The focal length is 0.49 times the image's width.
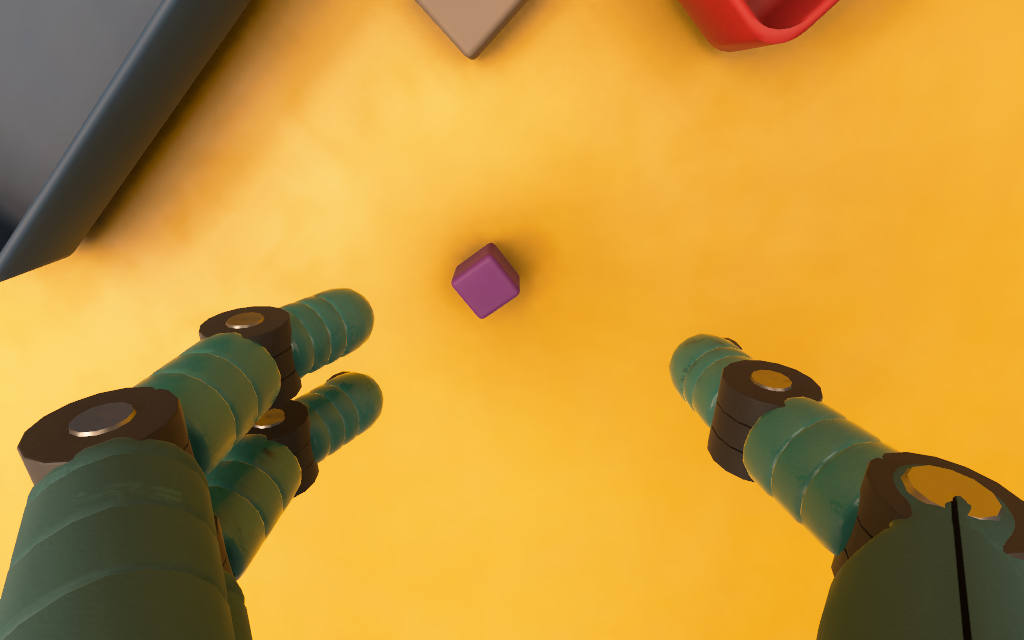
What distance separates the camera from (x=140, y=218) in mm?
184

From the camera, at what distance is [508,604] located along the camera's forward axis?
0.26 m

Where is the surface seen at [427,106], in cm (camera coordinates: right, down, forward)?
(-2.8, -7.0, 16.9)

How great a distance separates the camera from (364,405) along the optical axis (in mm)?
124

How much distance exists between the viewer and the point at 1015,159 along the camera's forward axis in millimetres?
175

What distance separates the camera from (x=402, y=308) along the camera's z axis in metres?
0.20

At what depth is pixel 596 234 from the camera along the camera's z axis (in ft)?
0.61

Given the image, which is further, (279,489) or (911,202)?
(911,202)

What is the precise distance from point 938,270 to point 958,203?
2.5 centimetres

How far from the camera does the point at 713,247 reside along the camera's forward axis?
0.19m

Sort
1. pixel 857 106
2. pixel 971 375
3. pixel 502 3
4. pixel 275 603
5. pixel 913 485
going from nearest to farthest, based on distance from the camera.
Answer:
pixel 913 485 < pixel 502 3 < pixel 857 106 < pixel 971 375 < pixel 275 603

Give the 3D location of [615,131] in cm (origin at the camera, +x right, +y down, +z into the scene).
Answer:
(3.4, -6.3, 17.2)

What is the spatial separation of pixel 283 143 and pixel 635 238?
0.13 metres

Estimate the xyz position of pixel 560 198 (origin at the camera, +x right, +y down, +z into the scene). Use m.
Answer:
(0.017, -0.043, 0.181)

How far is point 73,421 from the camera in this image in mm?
68

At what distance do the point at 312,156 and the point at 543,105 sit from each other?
0.262 feet

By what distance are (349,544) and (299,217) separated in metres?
0.16

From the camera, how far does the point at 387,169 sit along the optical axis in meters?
0.18

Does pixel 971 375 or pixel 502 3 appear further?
pixel 971 375

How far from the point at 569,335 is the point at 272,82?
0.441ft

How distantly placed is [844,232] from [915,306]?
4.5 cm

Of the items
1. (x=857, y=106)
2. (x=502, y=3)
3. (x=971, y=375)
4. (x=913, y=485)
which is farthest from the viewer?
(x=971, y=375)

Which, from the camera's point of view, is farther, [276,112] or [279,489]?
[276,112]
